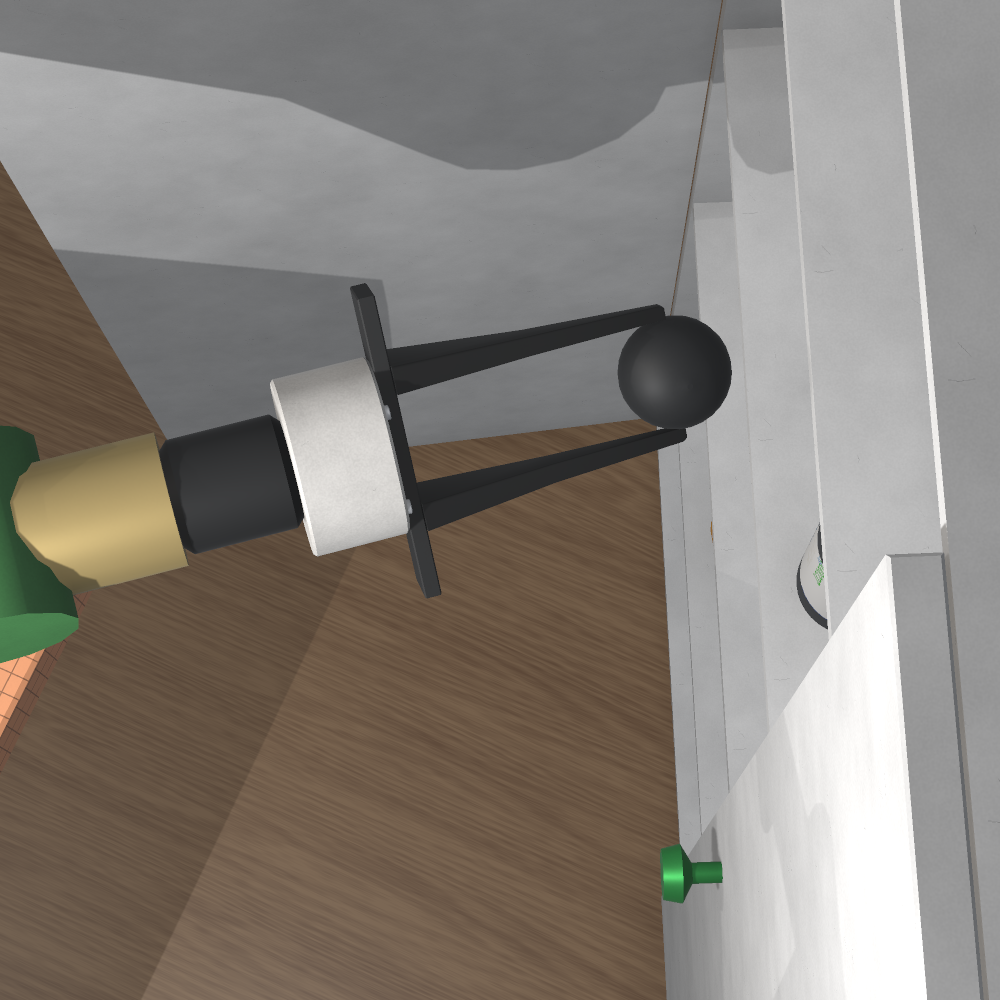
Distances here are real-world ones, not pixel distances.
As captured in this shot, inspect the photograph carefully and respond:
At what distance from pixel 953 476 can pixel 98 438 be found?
1.187 meters

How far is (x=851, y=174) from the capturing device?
77.4cm

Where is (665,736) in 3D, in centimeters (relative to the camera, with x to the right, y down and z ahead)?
(11.9, 17.0, 157.6)

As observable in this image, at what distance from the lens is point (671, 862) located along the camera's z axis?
101.8cm

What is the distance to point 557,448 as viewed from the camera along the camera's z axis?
5.355 feet

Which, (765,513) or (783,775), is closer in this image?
(783,775)

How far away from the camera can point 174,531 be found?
2.376 feet

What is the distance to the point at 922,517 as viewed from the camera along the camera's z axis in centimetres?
74.2

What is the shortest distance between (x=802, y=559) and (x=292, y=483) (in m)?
0.286

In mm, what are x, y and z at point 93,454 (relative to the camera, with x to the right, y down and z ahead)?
(-136, -15, 731)

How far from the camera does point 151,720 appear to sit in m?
1.587

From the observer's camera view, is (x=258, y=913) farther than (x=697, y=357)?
Yes

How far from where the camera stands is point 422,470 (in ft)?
5.348

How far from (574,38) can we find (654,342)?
0.312m

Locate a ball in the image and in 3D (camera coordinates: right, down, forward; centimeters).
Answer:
[674, 372], at (5.9, -4.3, 74.6)

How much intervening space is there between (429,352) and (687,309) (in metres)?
0.668

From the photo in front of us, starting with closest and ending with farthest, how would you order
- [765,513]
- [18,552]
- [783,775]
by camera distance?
[18,552], [783,775], [765,513]

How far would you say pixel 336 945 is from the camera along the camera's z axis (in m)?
1.544
